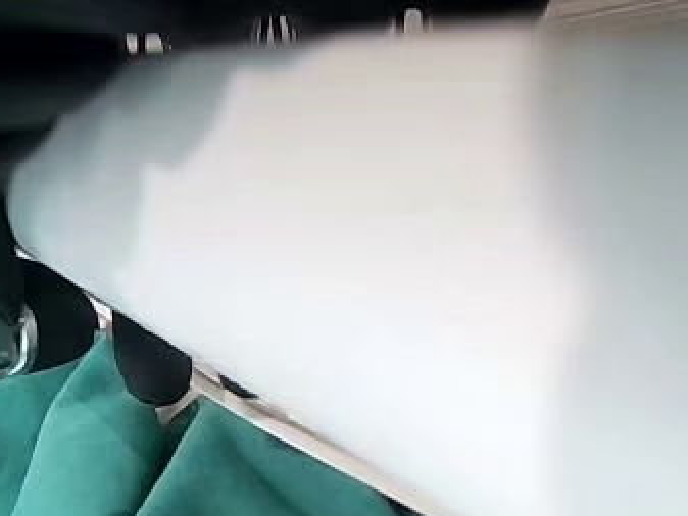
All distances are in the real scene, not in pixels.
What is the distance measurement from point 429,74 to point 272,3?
20 mm

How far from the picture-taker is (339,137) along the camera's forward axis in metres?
0.069

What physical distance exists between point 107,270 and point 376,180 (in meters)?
0.045

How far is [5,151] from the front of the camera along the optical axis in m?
0.081

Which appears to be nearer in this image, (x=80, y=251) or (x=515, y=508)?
(x=515, y=508)

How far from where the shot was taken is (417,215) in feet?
0.220

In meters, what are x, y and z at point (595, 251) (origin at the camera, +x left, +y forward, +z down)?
(-0.022, 0.062, 0.000)

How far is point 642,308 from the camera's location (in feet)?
0.195

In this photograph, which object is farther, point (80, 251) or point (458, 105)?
point (80, 251)

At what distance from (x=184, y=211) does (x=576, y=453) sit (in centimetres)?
5.2

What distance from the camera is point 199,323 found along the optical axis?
3.32 inches

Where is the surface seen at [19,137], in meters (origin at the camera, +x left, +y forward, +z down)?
(0.041, 0.081, -0.015)

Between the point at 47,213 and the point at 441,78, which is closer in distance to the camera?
the point at 441,78

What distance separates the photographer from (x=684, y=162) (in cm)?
5.9

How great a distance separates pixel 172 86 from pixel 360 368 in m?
0.040

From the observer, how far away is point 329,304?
0.073 meters

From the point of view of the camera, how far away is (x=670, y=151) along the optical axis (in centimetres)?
6.0

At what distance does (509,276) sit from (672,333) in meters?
0.014

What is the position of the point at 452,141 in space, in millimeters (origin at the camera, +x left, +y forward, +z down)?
(-10, 67, -11)

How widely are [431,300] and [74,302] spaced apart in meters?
0.075

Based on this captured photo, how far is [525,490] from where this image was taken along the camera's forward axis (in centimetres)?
6.5
